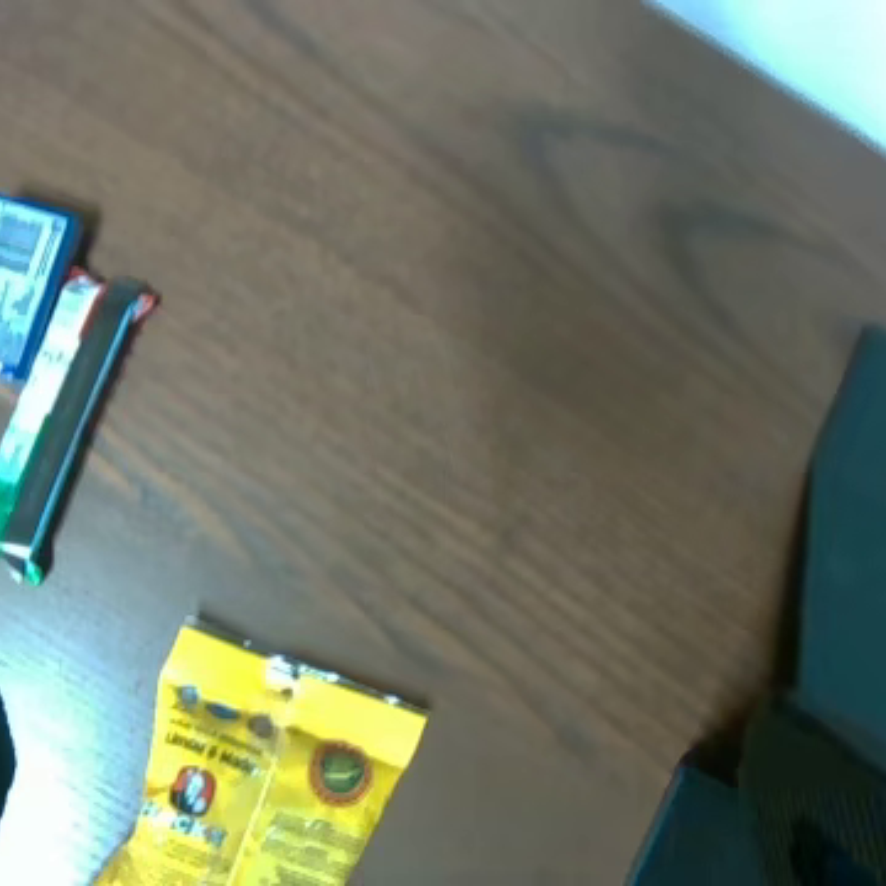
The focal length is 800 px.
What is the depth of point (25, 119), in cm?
37.3
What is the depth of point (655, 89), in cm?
41.1
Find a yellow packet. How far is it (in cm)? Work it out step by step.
Position in the image: (284, 746)
Endpoints: (150, 757), (369, 833)
Span in the image = √((369 − 150)² + (833 − 757)²) = 232 px
True span ≈ 9.7 cm
Distance = focal length × true span ÷ span in the image = 800 × 9.7 ÷ 232 = 33.4 cm
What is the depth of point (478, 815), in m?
0.362
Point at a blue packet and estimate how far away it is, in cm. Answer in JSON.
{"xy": [28, 235], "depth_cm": 34.5}
